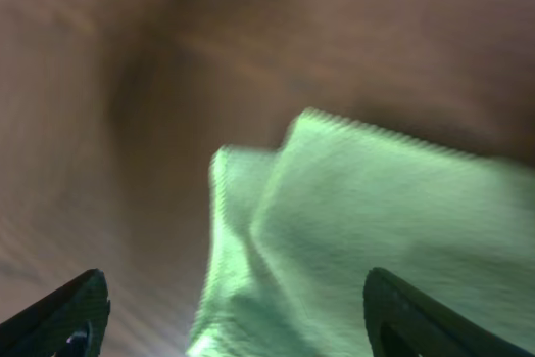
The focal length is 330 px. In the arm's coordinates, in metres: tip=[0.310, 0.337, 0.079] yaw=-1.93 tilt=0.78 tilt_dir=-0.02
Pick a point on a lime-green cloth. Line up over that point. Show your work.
Lime-green cloth: at (359, 201)
Where the gripper would land: (282, 287)
Gap right in the picture ≈ 0.041 m
Gap up in the picture ≈ 0.043 m
Picture right, in the arm's axes = (cos(yaw), sin(yaw)) = (cos(-1.93), sin(-1.93)) = (-0.352, -0.936)
Picture up, in the arm's axes = (-sin(yaw), cos(yaw)) = (0.936, -0.352)
Move = gap right × picture right + gap up × picture up = 0.041 × (-0.352, -0.936) + 0.043 × (0.936, -0.352) = (0.026, -0.054) m
New position = tip + move = (0.310, 0.337) + (0.026, -0.054) = (0.336, 0.283) m
Length of the move = √(0.026² + (-0.054)²) = 0.060 m
Lined up before the move (within 0.02 m)? 0.060 ≥ 0.02, so no
